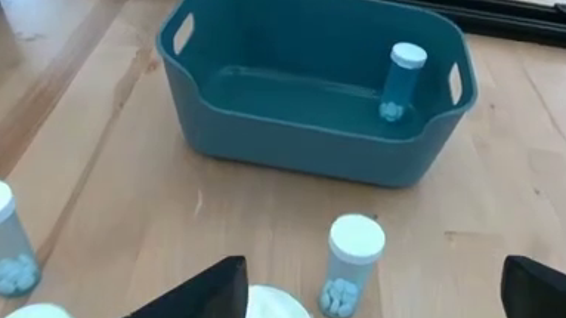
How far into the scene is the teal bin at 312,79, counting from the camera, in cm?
approximately 42 cm
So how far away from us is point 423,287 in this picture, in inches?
approximately 11 in
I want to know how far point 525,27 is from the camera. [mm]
approximately 536 mm
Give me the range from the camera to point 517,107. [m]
approximately 0.44 m
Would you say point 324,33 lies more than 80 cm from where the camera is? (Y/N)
N
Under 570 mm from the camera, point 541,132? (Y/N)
Y
